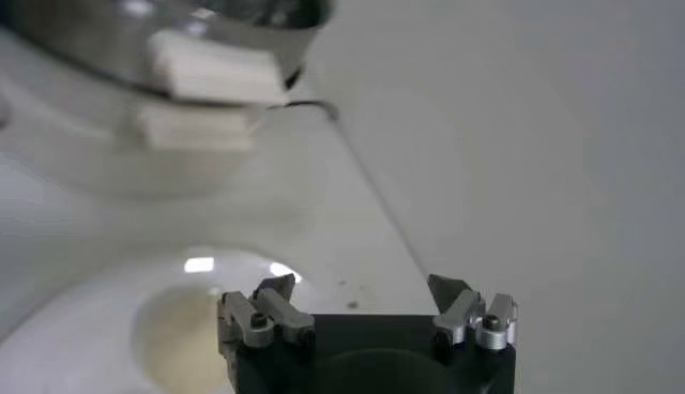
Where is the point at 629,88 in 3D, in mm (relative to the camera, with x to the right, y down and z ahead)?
(274, -107, 336)

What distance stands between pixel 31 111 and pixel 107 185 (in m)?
0.10

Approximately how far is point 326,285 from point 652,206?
0.33 meters

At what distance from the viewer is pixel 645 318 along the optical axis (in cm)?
35.0

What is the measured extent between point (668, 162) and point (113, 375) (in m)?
0.50

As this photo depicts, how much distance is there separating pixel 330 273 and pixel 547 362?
29.4cm

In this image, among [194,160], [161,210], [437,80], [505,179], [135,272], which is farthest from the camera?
[437,80]

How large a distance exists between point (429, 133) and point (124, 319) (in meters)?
0.44

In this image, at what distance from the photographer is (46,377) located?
0.24 metres

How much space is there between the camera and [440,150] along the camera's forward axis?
1.698 ft

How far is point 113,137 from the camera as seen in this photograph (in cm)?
34.7

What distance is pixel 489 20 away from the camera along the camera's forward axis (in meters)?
0.44

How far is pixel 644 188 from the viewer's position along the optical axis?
1.101 ft

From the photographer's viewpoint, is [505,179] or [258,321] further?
[505,179]

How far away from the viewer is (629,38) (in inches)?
13.11

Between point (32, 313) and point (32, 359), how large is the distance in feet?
0.10

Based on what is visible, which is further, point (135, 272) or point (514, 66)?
point (514, 66)

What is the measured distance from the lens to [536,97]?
403 mm

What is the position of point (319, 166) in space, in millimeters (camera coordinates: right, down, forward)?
(-37, -44, 483)

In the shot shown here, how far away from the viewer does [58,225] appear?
29.2 cm

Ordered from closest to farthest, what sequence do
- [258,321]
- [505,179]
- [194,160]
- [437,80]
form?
1. [258,321]
2. [194,160]
3. [505,179]
4. [437,80]

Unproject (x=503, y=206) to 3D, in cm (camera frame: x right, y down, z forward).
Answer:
(20.3, 1.0, 45.2)

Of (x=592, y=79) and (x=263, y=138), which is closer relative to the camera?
(x=592, y=79)
